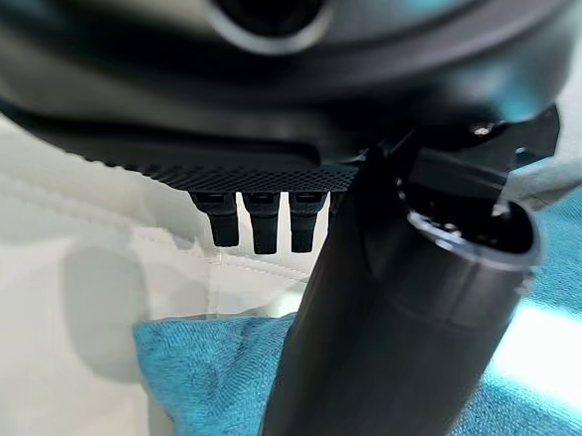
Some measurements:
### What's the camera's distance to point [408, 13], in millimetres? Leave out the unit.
40

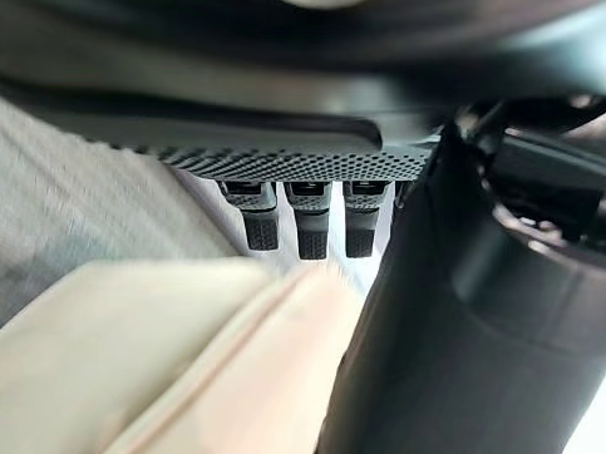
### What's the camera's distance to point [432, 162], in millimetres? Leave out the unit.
65

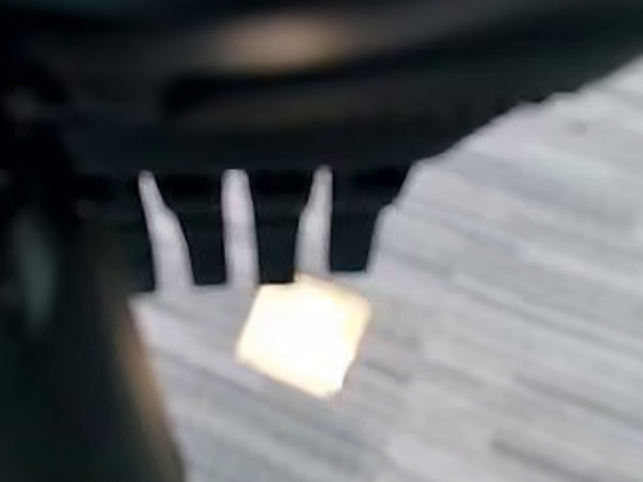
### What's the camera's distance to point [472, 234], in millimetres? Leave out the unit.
689

